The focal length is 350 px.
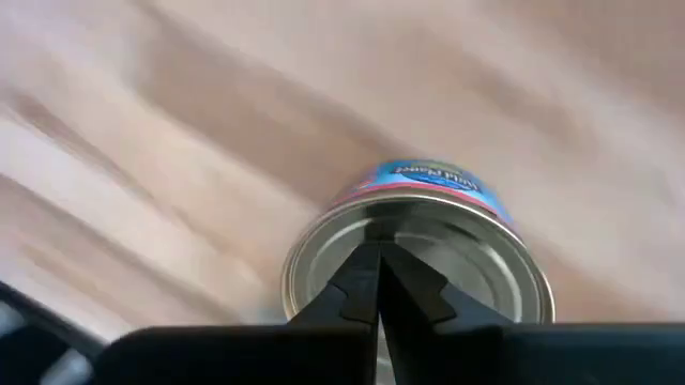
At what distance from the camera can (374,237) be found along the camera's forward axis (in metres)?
0.106

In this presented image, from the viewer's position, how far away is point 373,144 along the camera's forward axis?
124mm

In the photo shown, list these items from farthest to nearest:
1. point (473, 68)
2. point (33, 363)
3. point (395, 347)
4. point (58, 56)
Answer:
point (33, 363)
point (58, 56)
point (473, 68)
point (395, 347)

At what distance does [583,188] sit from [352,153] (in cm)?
8.0

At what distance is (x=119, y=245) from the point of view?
0.164 m

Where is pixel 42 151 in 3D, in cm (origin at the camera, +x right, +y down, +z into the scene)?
(-13.4, -1.9, 15.0)

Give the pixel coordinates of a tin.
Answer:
(421, 251)

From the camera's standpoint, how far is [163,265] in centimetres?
16.4

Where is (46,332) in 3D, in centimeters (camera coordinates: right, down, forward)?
(-17.6, 8.1, 20.2)

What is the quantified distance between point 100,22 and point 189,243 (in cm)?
9.1

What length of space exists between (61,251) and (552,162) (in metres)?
0.223

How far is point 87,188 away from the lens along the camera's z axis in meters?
0.154

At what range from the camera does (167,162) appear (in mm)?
141

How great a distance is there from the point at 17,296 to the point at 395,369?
8.79 inches

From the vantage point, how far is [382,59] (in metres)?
0.112

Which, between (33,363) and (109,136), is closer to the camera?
(109,136)

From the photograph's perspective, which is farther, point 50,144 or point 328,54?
point 50,144

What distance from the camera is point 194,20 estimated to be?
0.387 feet
